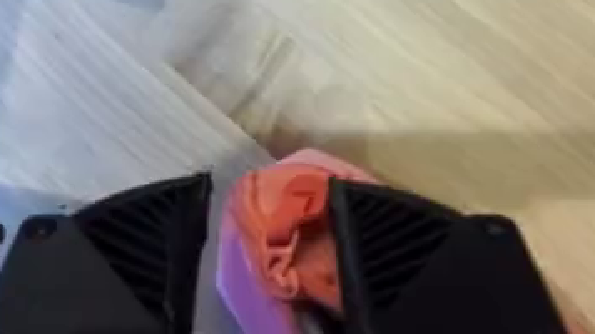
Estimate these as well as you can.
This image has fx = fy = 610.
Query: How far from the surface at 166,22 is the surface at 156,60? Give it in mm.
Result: 19
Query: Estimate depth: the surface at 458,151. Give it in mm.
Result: 274
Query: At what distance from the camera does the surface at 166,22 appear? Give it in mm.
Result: 279
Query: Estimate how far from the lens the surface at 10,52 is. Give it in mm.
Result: 281
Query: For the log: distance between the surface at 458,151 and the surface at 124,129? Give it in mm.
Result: 151
